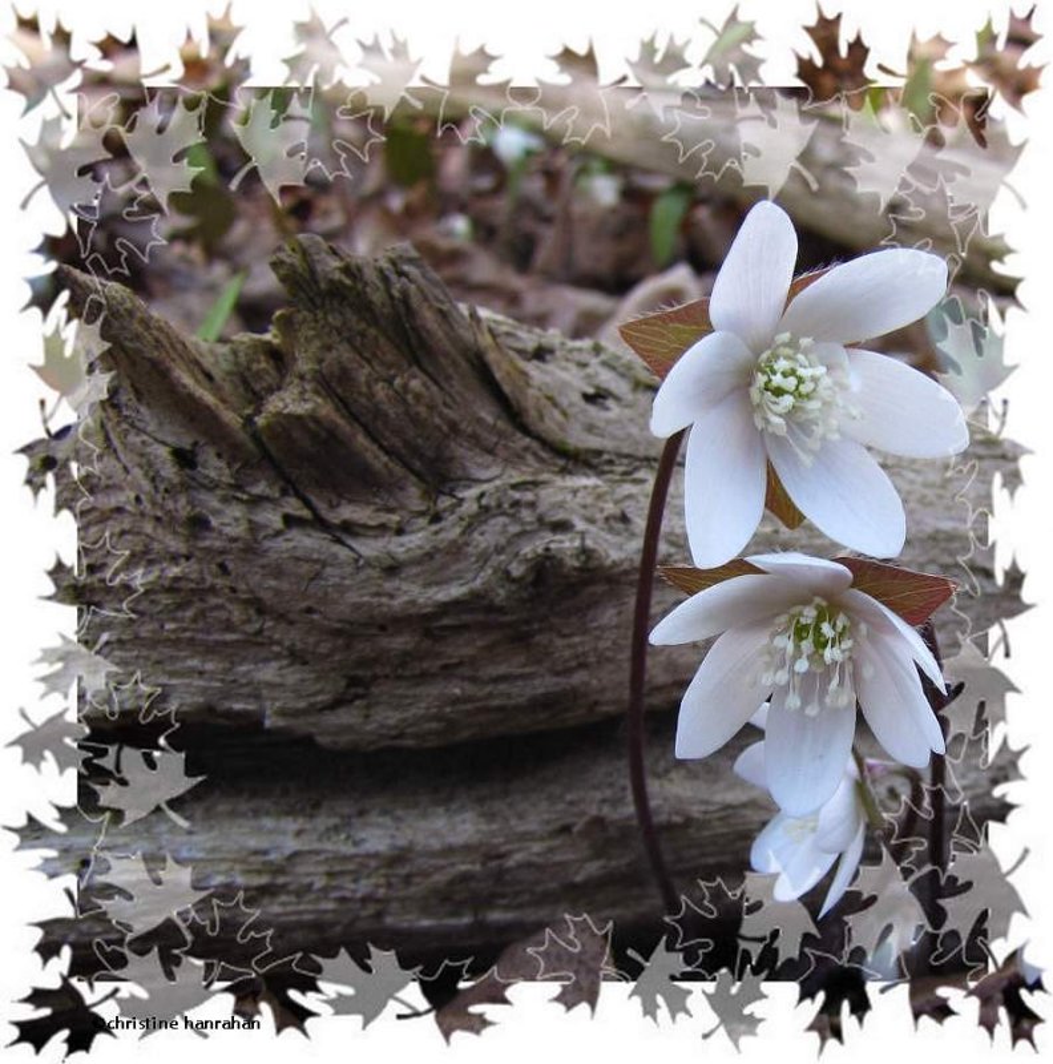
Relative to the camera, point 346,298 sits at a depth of 137 millimetres.
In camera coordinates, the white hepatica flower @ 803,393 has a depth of 120 millimetres.
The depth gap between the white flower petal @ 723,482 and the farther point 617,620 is 24 millimetres.
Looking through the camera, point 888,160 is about 142 millimetres away.
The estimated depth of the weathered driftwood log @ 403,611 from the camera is 139 millimetres.
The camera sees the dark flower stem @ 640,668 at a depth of 130 millimetres.
